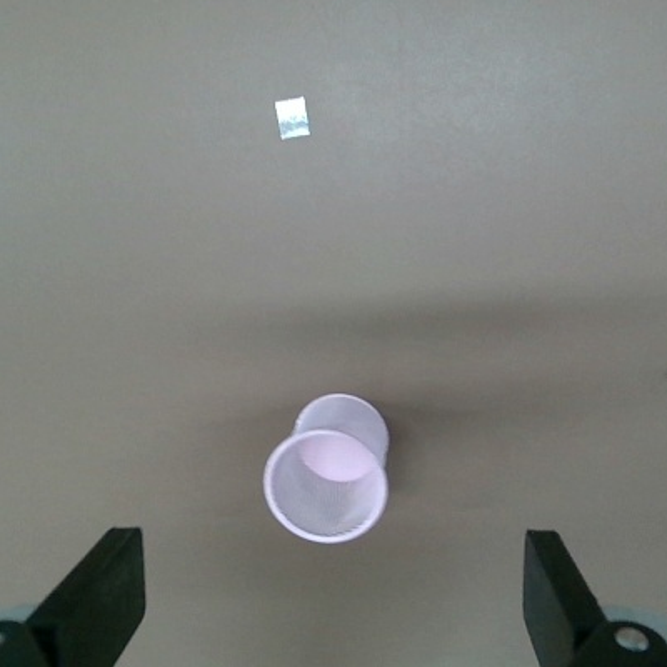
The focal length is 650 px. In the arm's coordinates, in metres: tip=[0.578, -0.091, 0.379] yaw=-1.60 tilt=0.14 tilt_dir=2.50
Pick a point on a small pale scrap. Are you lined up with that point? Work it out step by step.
Small pale scrap: pixel (292, 114)
Where the gripper would land: (400, 282)
Gap right in the image ≈ -0.086 m
Gap up in the image ≈ 0.139 m
Image right, in the arm's axes = (cos(yaw), sin(yaw)) = (cos(-1.60), sin(-1.60)) = (-0.029, -1.000)
Image up, in the arm's axes = (-sin(yaw), cos(yaw)) = (1.000, -0.029)
Move = gap right · image right + gap up · image up = -0.086 · (-0.029, -1.000) + 0.139 · (1.000, -0.029) = (0.141, 0.082) m
New position = tip + move = (0.578, -0.091) + (0.141, 0.082) = (0.719, -0.009) m
Length of the move = √(0.141² + 0.082²) = 0.163 m
Lined up (within 0.02 m)? 0.163 ≥ 0.02, so no
